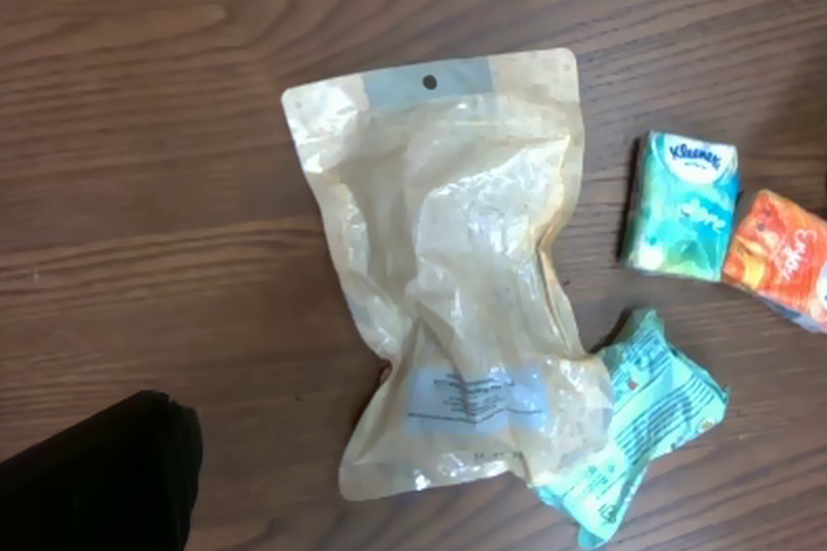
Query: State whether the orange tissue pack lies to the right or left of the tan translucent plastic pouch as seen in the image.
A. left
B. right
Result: B. right
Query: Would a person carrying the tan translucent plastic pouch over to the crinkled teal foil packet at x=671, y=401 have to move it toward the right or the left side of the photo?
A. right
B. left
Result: A. right
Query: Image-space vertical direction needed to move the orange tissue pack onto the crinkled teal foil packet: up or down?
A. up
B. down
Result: B. down
